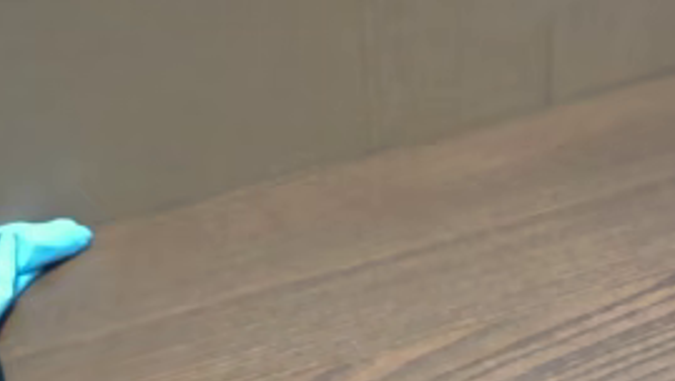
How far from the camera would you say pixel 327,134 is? Somewhere near 64.3 centimetres.
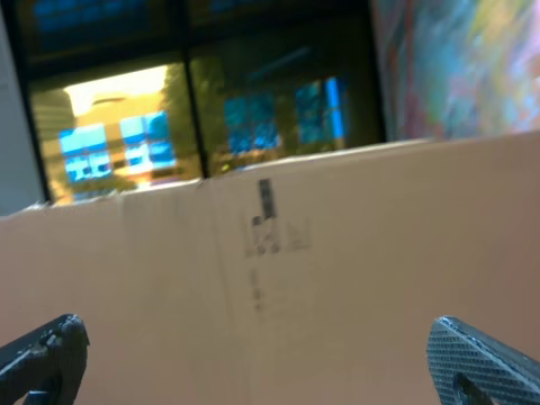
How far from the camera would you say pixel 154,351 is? Somewhere near 65.7 centimetres.
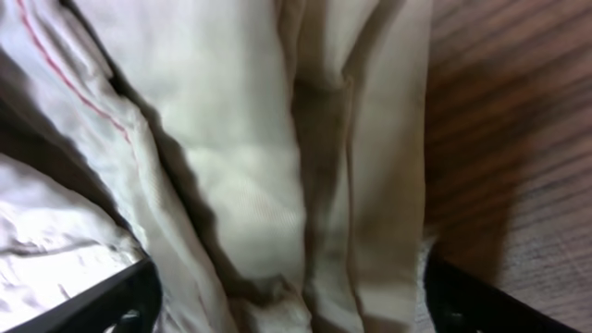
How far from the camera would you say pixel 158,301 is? Somewhere near 9.2 centimetres.
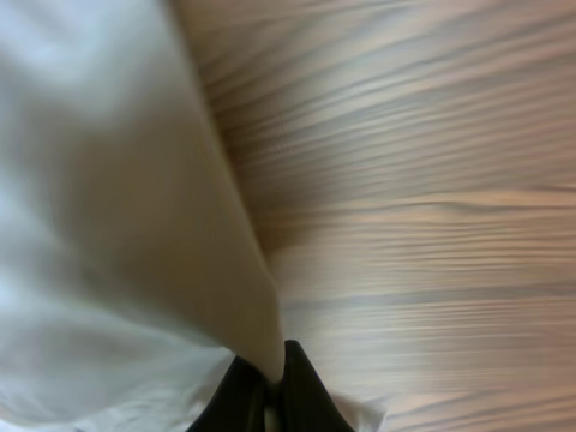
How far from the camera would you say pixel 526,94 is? Somewhere near 25.0 centimetres.
